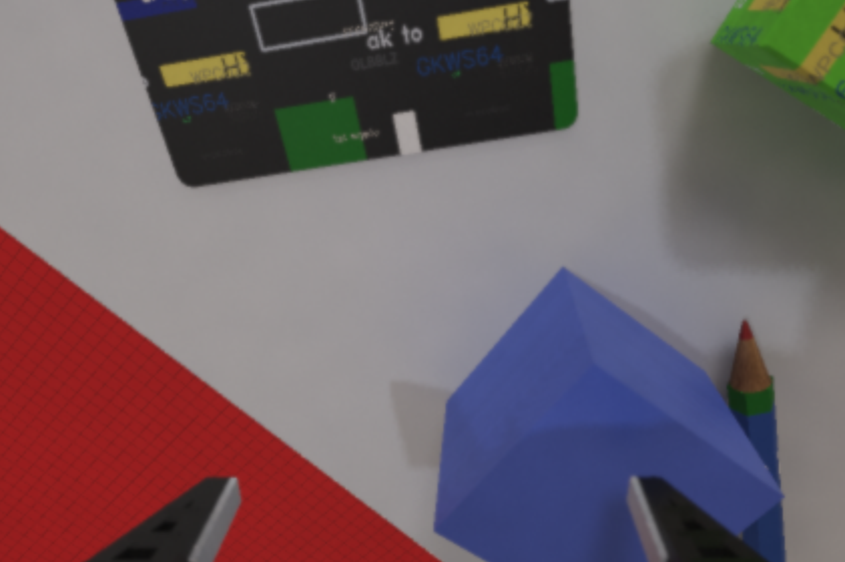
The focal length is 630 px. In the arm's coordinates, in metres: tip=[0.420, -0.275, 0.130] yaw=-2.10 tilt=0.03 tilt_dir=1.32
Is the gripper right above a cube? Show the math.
Cube: at (581, 448)
Where the gripper would land: (450, 338)
Gap right in the picture: about 0.025 m
Gap up in the picture: about 0.002 m
Picture right, in the arm's axes = (cos(yaw), sin(yaw)) = (cos(-2.10), sin(-2.10)) = (-0.505, -0.863)
Picture up, in the arm's axes = (-sin(yaw), cos(yaw)) = (0.863, -0.505)
Move = gap right * picture right + gap up * picture up = 0.025 * (-0.505, -0.863) + 0.002 * (0.863, -0.505) = (-0.011, -0.023) m
Goal = tip + move = (0.420, -0.275) + (-0.011, -0.023) = (0.409, -0.298) m
Distance to move = sqrt((-0.011)^2 + (-0.023)^2) = 0.025 m
Lined up (within 0.02 m)? 0.025 >= 0.02, so no
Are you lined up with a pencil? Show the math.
Pencil: at (761, 432)
Where the gripper would land: (450, 338)
Gap right in the picture: about 0.075 m
Gap up in the picture: about -0.019 m
Picture right, in the arm's axes = (cos(yaw), sin(yaw)) = (cos(-2.10), sin(-2.10)) = (-0.505, -0.863)
Picture up, in the arm's axes = (-sin(yaw), cos(yaw)) = (0.863, -0.505)
Move = gap right * picture right + gap up * picture up = 0.075 * (-0.505, -0.863) + (-0.019) * (0.863, -0.505) = (-0.054, -0.055) m
Goal = tip + move = (0.420, -0.275) + (-0.054, -0.055) = (0.366, -0.330) m
Distance to move = sqrt((-0.054)^2 + (-0.055)^2) = 0.077 m
Lined up (within 0.02 m)? 0.077 >= 0.02, so no
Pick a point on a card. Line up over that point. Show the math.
Card: at (344, 49)
Where the gripper would land: (450, 338)
Gap right in the picture: about -0.020 m
Gap up in the picture: about 0.064 m
Picture right, in the arm's axes = (cos(yaw), sin(yaw)) = (cos(-2.10), sin(-2.10)) = (-0.505, -0.863)
Picture up, in the arm's axes = (-sin(yaw), cos(yaw)) = (0.863, -0.505)
Move = gap right * picture right + gap up * picture up = -0.020 * (-0.505, -0.863) + 0.064 * (0.863, -0.505) = (0.065, -0.015) m
Goal = tip + move = (0.420, -0.275) + (0.065, -0.015) = (0.485, -0.290) m
Distance to move = sqrt(0.065^2 + (-0.015)^2) = 0.067 m
Already lined up (within 0.02 m)? 0.067 >= 0.02, so no
